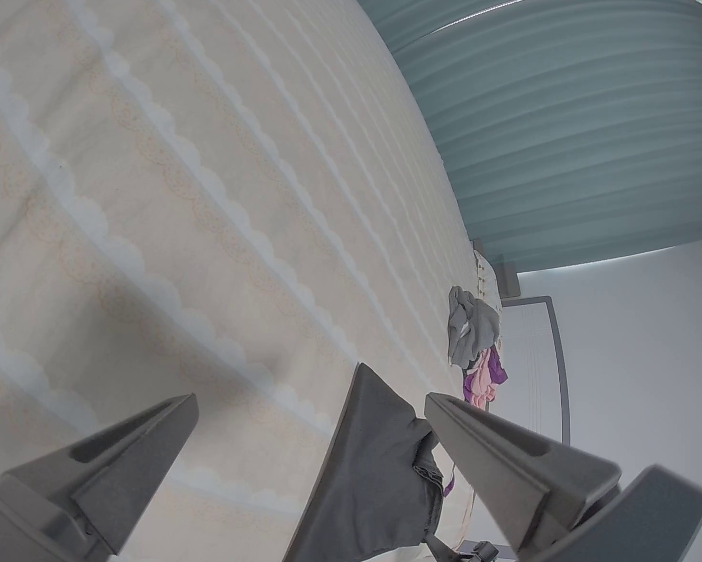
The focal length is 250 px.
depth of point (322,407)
~8.2 inches

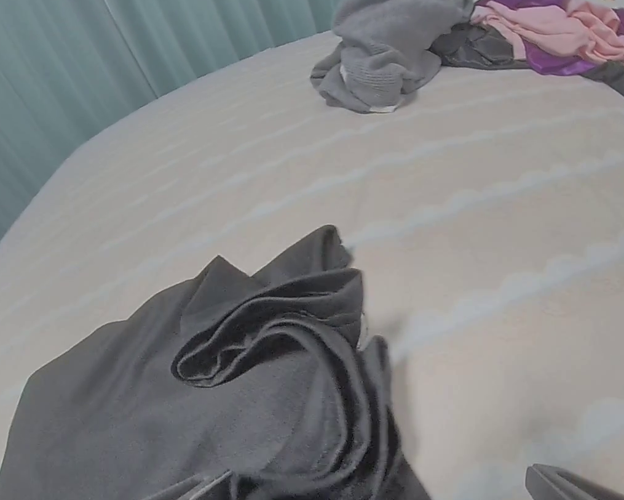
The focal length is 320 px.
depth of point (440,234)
~7.1 inches

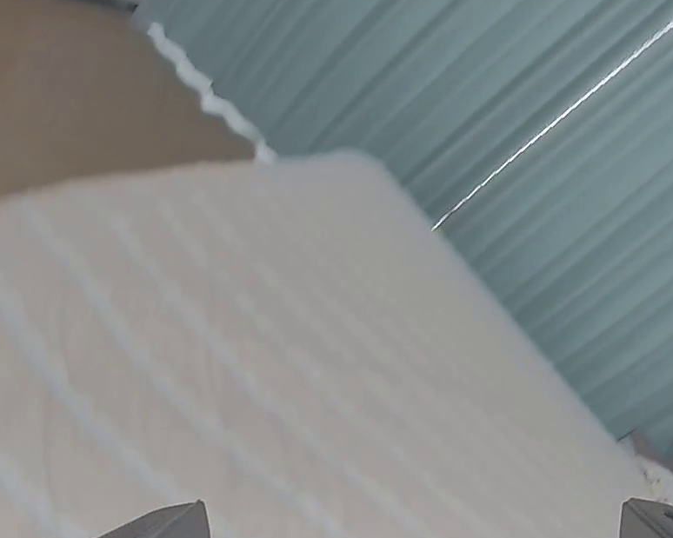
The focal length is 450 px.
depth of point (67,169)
~42.0 inches

